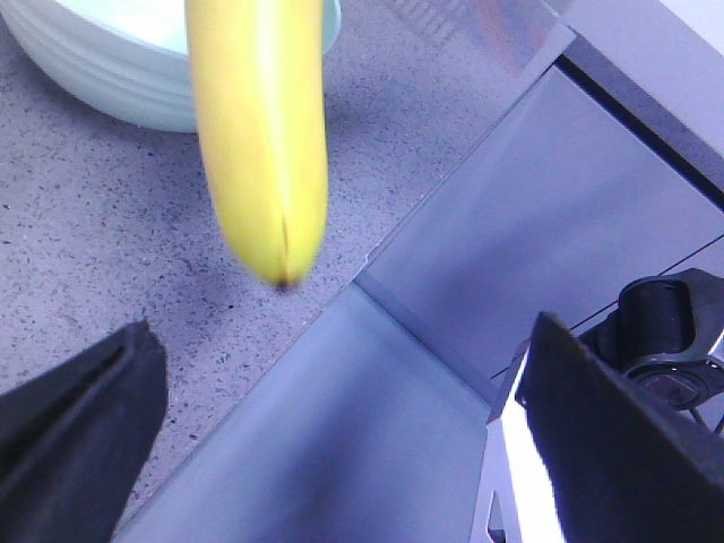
> From where this photo was taken, how far away is the surface at (646, 501)?
[1] 12 cm [2] 7 cm
[2] 7 cm
> what is distance of the surface at (689, 299) to the camera
[1] 86 cm [2] 42 cm
[2] 42 cm
> Tell me how far into the scene the surface at (257, 103) sits, measured from the camera.
[1] 75 cm [2] 35 cm [3] 8 cm [4] 17 cm
[4] 17 cm
> How far does the surface at (35, 225) lie from the point of view of this shot?
[1] 15 cm [2] 28 cm [3] 51 cm [4] 93 cm
[2] 28 cm
> Which of the surface at (597, 311) or the surface at (456, 345) is the shorter distance from the camera?
[1] the surface at (597, 311) [2] the surface at (456, 345)
[1] the surface at (597, 311)
